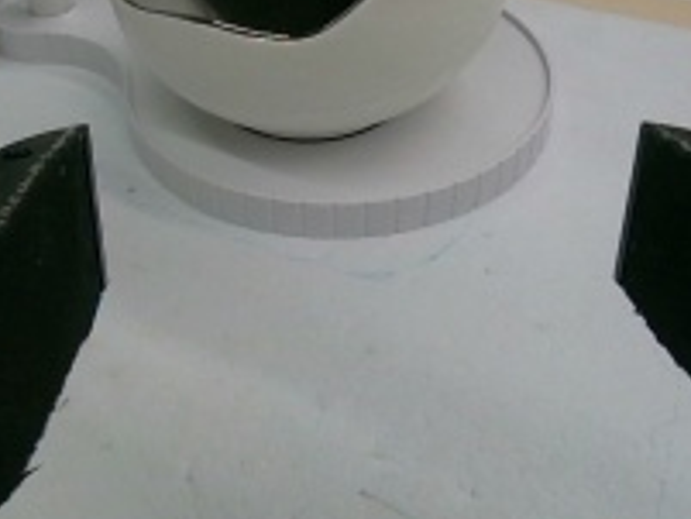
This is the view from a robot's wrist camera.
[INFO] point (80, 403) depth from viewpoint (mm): 201
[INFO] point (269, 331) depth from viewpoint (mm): 219
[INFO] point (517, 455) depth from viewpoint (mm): 193
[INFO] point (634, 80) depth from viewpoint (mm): 312
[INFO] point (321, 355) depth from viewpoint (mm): 214
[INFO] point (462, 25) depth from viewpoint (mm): 216
